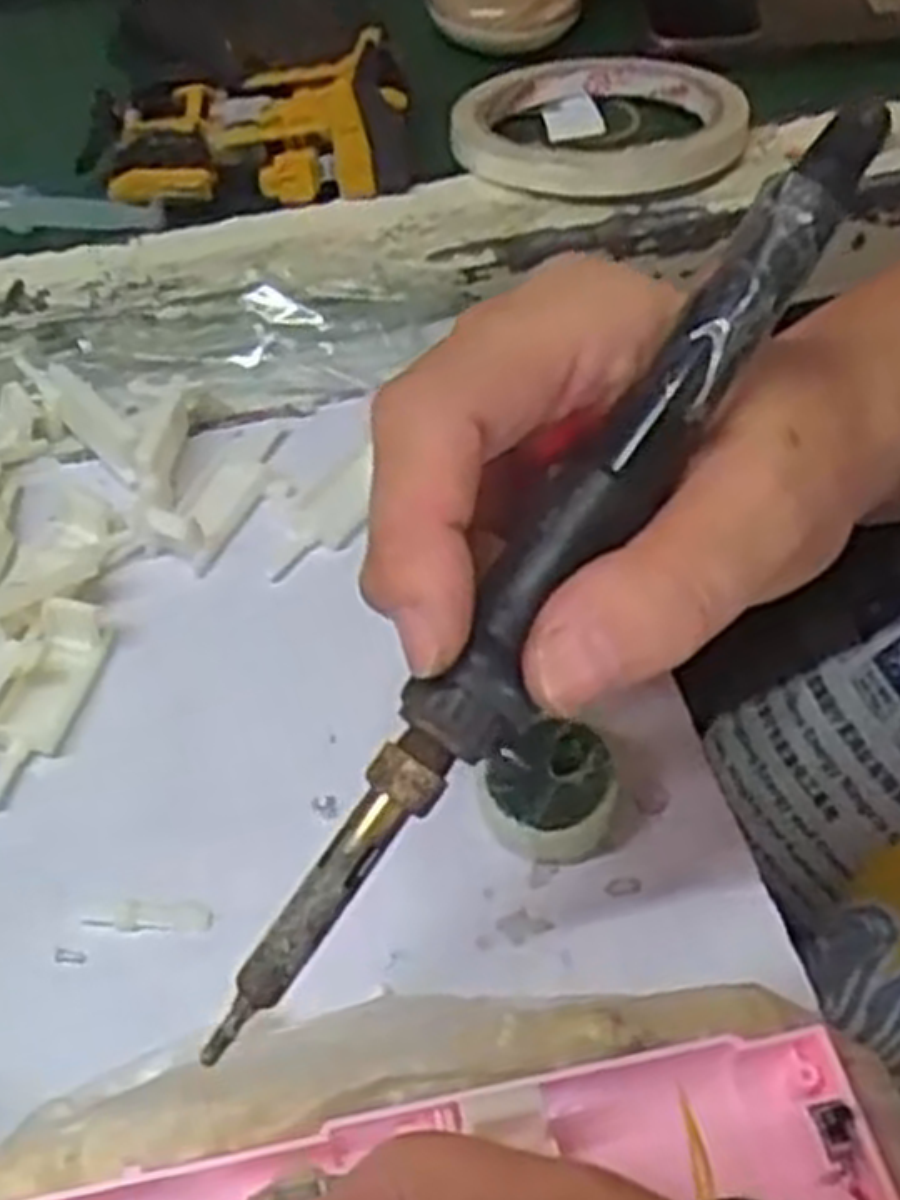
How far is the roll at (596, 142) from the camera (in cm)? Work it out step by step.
Edge pixels: (449, 128), (749, 128)
Physical span: about 10.5 cm
Apparent span = 749 - 449 = 300 px
Focal length: about 1330 px
Depth = focal length * physical span / apparent span = 1330 * 10.5 / 300 = 46.5 cm
